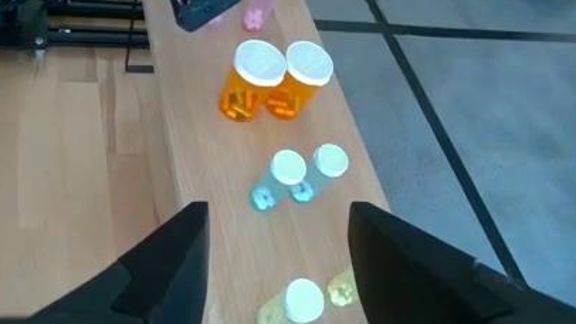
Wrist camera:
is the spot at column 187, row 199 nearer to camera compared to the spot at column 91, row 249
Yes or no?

Yes.

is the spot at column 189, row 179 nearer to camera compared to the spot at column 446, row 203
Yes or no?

Yes.

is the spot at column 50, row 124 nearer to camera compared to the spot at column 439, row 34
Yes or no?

Yes.

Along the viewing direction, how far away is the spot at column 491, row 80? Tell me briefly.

I'd estimate 2426 millimetres.

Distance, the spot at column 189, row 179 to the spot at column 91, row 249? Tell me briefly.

~164 millimetres

